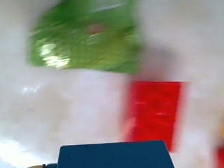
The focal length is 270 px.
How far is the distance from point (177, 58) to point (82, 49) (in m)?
0.068

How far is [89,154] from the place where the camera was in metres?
0.090

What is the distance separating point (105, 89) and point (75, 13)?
5.5 cm

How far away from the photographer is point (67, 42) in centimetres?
14.9

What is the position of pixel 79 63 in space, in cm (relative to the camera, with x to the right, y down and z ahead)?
(-1.9, -1.2, 15.9)

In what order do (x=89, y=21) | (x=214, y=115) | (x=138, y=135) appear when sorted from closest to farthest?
(x=89, y=21) → (x=138, y=135) → (x=214, y=115)

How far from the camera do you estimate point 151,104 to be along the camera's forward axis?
0.530 feet

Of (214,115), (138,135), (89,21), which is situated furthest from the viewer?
(214,115)

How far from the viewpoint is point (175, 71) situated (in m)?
0.185

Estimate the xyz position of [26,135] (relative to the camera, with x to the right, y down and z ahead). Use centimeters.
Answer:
(-5.5, 3.3, 17.1)

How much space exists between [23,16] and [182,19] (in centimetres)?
10.0

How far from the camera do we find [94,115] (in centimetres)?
17.9

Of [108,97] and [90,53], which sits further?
[108,97]

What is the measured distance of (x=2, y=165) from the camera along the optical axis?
173 mm

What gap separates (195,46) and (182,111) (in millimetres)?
47

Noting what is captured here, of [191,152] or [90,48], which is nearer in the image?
[90,48]

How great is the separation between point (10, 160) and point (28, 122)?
29 mm

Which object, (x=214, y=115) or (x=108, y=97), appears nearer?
(x=108, y=97)

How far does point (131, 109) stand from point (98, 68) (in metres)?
0.032

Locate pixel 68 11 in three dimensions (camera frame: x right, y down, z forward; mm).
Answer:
(-24, -39, 145)

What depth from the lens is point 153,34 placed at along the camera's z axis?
0.173m

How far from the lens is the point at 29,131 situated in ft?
0.561

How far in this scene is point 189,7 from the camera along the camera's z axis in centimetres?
17.4
